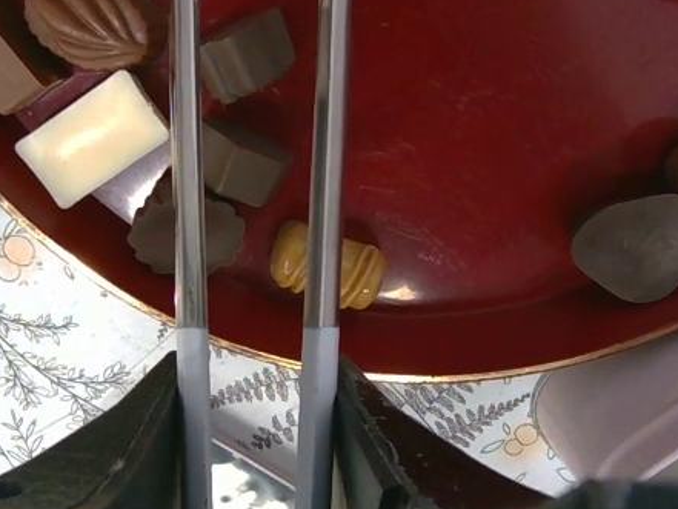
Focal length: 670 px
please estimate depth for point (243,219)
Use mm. 191 mm
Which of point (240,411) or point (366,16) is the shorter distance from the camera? point (366,16)
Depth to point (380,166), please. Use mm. 194 mm
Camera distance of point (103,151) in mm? 168 mm
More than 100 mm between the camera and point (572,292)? yes
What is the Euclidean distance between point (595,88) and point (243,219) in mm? 104 mm
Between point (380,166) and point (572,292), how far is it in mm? 70 mm
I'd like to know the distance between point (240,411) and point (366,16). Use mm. 128 mm
